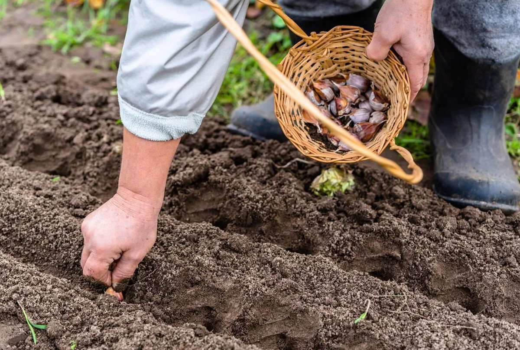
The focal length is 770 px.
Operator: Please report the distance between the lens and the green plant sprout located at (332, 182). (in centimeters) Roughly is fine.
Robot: 110 cm or so.
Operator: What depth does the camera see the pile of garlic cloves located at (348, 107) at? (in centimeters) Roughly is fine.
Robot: It's about 105 cm away.
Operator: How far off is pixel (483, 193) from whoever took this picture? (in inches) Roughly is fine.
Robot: It's about 43 in away.
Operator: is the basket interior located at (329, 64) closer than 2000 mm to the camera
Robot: yes
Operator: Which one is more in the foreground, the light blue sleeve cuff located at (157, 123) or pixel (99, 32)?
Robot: That's the light blue sleeve cuff located at (157, 123).
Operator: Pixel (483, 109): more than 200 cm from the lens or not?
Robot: no
